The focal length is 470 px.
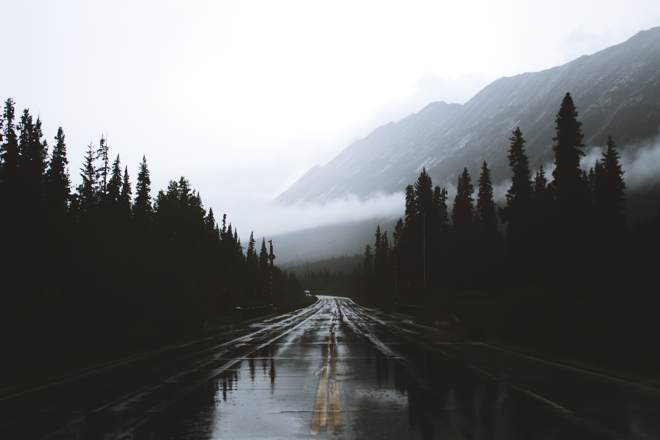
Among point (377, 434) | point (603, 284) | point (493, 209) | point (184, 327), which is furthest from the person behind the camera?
point (493, 209)

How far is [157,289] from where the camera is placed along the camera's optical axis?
21.8 metres

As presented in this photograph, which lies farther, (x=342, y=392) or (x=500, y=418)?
(x=342, y=392)

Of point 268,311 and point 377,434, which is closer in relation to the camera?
point 377,434

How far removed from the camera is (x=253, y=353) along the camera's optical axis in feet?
55.6

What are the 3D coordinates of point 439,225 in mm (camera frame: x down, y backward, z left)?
(935, -79938, -18526)

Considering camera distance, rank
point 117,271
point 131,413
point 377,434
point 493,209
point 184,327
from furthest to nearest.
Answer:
point 493,209 > point 184,327 > point 117,271 > point 131,413 > point 377,434

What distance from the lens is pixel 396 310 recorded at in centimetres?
5375

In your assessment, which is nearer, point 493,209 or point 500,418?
point 500,418

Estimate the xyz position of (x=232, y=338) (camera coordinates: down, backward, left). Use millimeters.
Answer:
(6027, -24203, 4988)

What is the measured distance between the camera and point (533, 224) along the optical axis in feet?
182

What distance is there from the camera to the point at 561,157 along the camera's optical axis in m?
44.0

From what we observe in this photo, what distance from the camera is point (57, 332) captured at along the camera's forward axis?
1400cm

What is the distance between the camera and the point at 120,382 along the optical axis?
11.1 metres

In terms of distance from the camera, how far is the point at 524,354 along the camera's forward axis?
17.0 meters

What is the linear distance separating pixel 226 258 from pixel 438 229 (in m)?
35.3

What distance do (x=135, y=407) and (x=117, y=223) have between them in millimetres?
32245

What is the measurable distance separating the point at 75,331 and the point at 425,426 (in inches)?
479

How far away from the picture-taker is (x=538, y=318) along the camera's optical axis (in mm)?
20094

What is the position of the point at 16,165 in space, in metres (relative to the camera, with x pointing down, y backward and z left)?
(-1.91, -16.56, 10.96)

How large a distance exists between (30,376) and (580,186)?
4367cm

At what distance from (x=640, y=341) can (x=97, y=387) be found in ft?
47.5

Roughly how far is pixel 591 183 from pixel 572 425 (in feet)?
264
